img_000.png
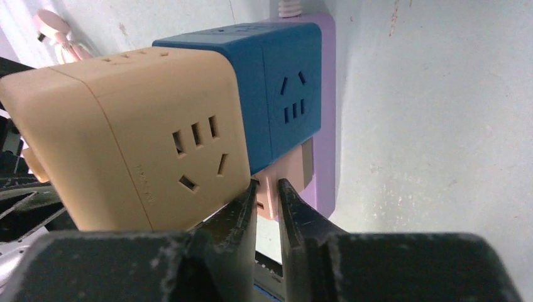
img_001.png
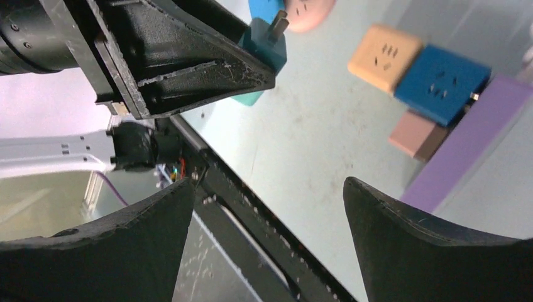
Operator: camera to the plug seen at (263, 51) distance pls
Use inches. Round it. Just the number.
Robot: 6
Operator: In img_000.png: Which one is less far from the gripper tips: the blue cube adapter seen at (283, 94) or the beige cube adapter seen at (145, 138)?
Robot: blue cube adapter
